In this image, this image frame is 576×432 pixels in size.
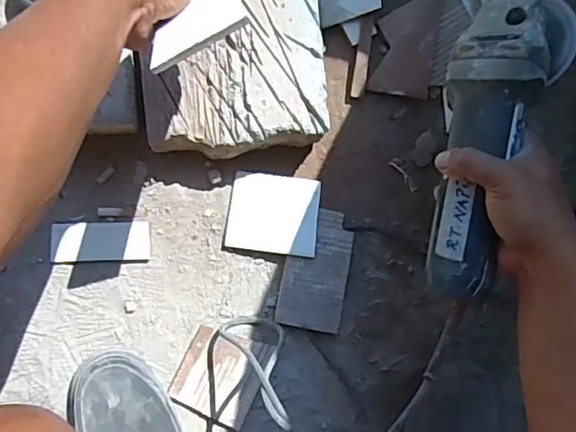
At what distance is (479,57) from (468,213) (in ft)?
0.412

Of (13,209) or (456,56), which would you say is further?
(456,56)

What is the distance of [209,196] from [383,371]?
29.8 centimetres

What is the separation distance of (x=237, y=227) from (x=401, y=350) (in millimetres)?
251

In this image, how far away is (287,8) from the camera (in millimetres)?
575

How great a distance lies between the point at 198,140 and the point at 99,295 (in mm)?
210

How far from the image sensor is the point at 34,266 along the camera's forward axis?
0.591 meters

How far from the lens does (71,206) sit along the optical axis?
60.0 cm

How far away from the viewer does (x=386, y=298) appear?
0.654 meters

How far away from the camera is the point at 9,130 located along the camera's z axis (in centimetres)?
26.0

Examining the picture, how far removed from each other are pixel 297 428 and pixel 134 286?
24.9 centimetres

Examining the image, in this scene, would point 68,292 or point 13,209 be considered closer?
point 13,209

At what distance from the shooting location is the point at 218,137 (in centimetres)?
56.9

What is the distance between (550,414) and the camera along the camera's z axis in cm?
34.9

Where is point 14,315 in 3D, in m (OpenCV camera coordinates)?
(-0.305, 0.111, 0.582)

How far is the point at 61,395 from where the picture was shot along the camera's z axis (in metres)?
0.580

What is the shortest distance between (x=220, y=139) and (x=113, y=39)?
0.221m

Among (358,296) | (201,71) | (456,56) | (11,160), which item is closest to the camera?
(11,160)

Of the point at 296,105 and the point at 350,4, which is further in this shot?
the point at 350,4

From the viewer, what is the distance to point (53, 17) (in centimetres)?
32.0

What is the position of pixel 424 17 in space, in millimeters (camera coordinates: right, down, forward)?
(166, -241, 648)

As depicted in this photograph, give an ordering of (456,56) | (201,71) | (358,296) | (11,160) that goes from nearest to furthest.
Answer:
(11,160) < (456,56) < (201,71) < (358,296)

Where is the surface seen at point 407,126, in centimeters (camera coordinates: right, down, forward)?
(15.1, -11.3, 67.5)
